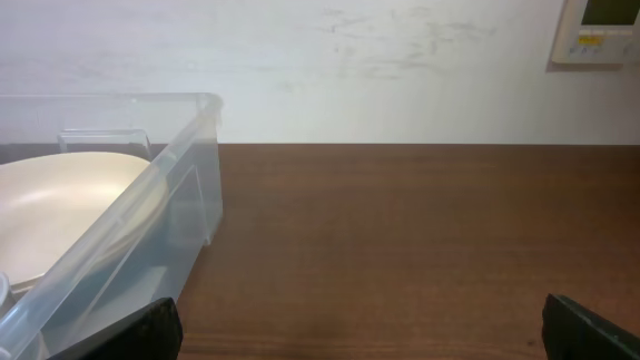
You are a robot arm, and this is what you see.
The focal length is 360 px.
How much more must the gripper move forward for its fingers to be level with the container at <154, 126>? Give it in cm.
30.6 cm more.
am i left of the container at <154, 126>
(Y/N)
N.
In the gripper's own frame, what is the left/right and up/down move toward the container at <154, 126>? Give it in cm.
Shift 21.7 cm to the left and 3.2 cm down.
